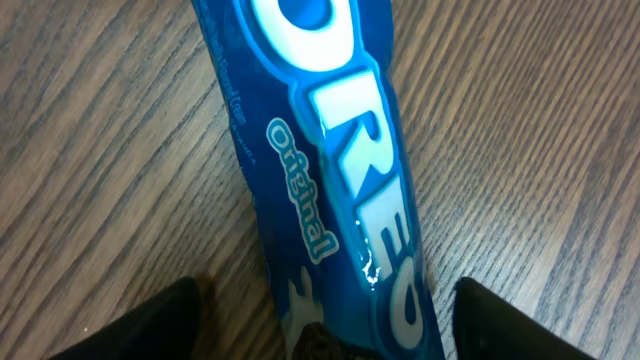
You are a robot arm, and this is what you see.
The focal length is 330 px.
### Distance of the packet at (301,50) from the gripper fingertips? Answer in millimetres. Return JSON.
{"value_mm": 67}

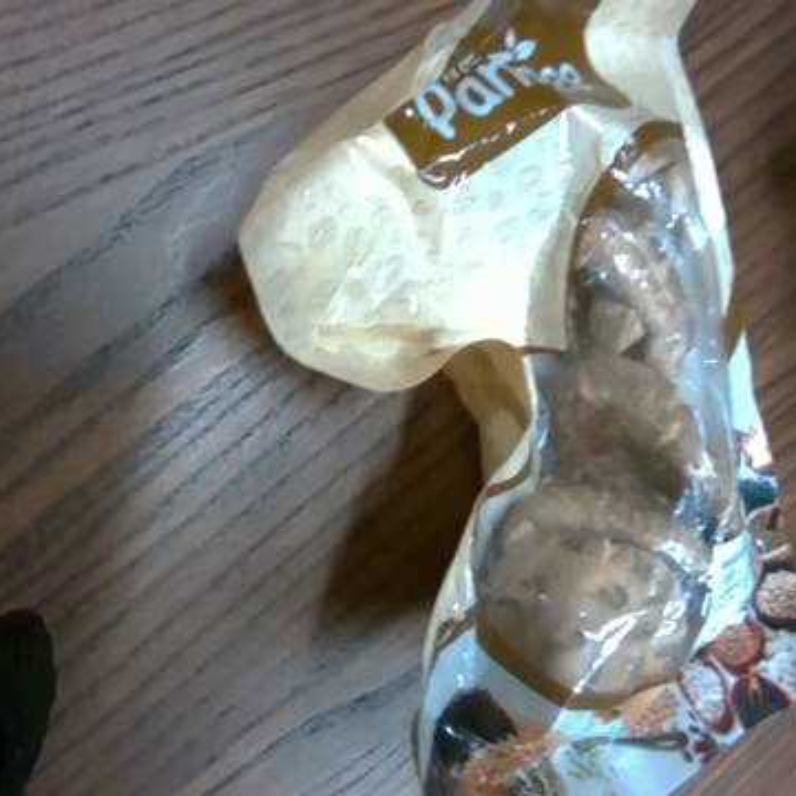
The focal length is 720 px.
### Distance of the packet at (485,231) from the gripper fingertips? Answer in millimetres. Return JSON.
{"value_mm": 93}

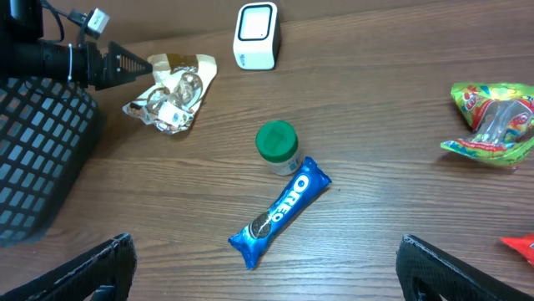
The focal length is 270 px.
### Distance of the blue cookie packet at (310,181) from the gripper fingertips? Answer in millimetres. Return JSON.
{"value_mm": 343}

